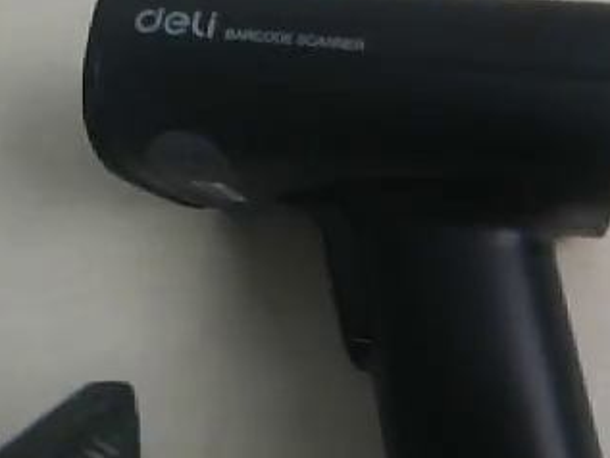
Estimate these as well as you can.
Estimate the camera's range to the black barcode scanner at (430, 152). around 165 millimeters
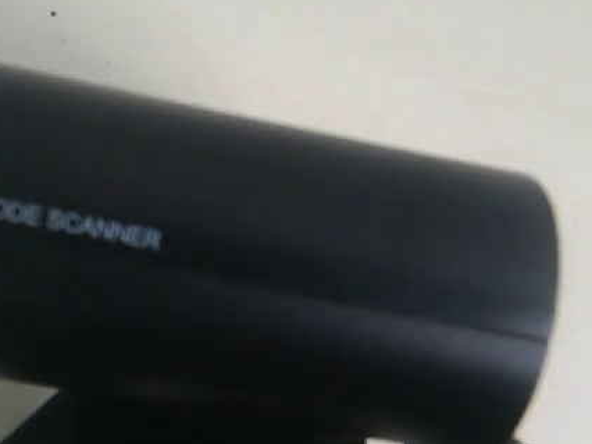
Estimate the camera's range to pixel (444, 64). around 205 millimeters
